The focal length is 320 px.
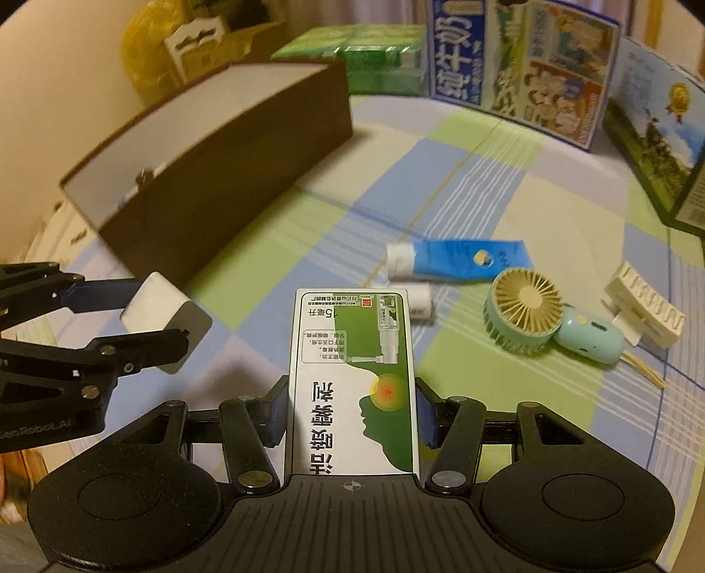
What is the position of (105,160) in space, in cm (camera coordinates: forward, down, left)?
(33.6, -20.2, 34.7)

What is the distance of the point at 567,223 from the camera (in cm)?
29.9

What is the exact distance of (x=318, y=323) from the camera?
0.441ft

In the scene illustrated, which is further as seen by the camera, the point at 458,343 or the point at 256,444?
the point at 458,343

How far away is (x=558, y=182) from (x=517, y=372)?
0.267 m

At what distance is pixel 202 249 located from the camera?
308 mm

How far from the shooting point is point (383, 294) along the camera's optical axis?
0.464 feet

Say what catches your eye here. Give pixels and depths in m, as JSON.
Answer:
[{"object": "green-and-white medicine carton", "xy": [352, 379], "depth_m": 0.123}, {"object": "blue tube", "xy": [454, 260], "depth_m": 0.273}]

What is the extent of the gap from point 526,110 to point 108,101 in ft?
5.543

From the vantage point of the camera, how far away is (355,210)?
33.7cm

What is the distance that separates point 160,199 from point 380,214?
0.700 ft

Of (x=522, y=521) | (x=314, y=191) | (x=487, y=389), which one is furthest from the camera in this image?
(x=314, y=191)

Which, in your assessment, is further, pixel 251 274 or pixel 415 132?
pixel 415 132

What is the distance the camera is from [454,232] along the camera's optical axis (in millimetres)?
307

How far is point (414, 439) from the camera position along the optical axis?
0.111 metres

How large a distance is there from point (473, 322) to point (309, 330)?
0.167m

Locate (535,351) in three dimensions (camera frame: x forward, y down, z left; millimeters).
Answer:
(233, 38, -147)

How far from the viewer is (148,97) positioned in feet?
3.802
